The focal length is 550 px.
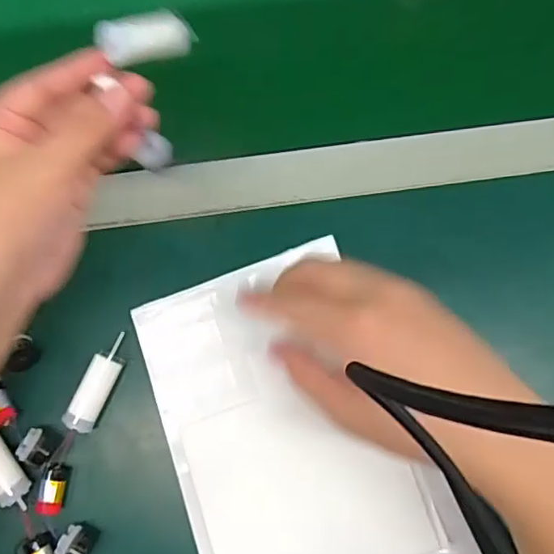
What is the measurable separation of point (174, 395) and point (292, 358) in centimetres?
9.5

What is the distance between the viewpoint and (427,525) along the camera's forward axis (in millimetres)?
369

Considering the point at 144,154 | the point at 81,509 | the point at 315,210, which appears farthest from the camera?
the point at 315,210

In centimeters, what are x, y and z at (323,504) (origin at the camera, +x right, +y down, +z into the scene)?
(2.9, 14.8, 37.9)

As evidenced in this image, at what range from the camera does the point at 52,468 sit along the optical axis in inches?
13.78

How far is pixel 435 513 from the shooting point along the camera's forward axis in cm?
36.9

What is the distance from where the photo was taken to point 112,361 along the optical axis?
35.9 centimetres

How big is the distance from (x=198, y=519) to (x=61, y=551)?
8.5cm

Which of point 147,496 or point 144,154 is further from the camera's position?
point 147,496

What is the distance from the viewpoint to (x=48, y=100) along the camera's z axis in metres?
0.29

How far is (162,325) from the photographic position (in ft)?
1.23

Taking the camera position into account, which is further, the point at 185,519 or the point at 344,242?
the point at 344,242

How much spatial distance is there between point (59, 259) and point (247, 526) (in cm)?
21.0

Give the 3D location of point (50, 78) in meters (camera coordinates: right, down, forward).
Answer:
(-0.126, -0.110, 0.285)

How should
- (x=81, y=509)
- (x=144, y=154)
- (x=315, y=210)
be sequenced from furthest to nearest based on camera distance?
(x=315, y=210) → (x=81, y=509) → (x=144, y=154)

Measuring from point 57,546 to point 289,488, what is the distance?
0.15 metres

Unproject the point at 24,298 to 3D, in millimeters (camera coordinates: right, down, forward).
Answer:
(-138, 11, 288)

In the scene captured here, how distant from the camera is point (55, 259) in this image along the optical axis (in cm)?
29.9

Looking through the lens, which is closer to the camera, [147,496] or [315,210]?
[147,496]

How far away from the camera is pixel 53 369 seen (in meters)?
0.38

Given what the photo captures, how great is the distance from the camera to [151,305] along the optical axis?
376 millimetres

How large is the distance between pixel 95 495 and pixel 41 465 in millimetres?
40

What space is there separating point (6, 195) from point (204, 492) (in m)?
0.23
